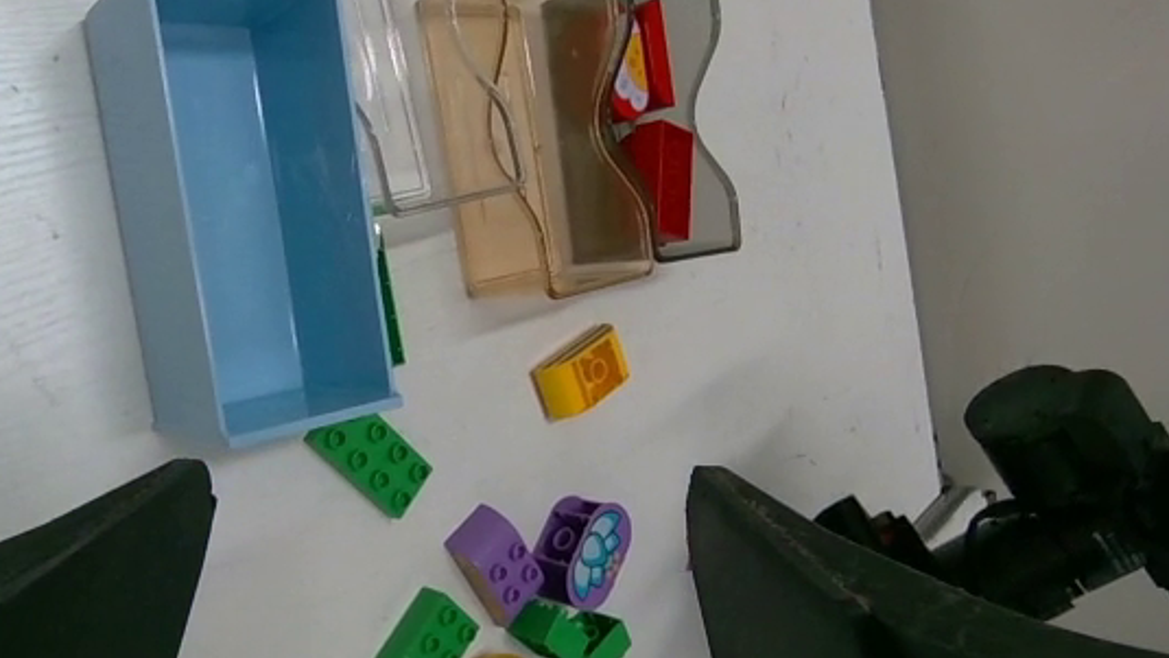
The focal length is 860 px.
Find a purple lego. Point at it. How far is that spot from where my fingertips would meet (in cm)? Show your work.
Where the fingertips would meet: pixel (444, 483), depth ≈ 14.9 cm
Purple lego: pixel (488, 551), depth ≈ 44.4 cm
Forward = object depth − fingertip depth = 44.4 − 14.9 = 29.5 cm
Right of the fingertips ≈ 1.2 cm
Down from the fingertips ≈ 6.9 cm
Total distance = √(forward² + right² + down²) = √(29.5² + 1.2² + 6.9²) = 30.3 cm
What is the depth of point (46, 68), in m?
0.32
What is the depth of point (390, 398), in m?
0.33
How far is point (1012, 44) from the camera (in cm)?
75.1
